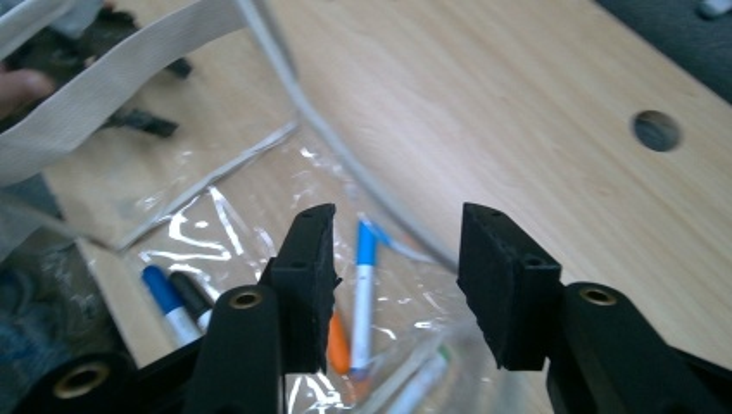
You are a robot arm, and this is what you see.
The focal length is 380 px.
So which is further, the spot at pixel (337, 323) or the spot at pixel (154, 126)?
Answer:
the spot at pixel (154, 126)
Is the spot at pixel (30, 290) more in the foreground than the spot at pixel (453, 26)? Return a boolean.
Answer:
true
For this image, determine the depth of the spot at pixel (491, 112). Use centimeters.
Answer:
approximately 38.3 centimeters
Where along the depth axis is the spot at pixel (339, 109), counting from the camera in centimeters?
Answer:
approximately 38.4 centimeters
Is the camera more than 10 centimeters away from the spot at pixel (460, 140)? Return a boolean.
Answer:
true
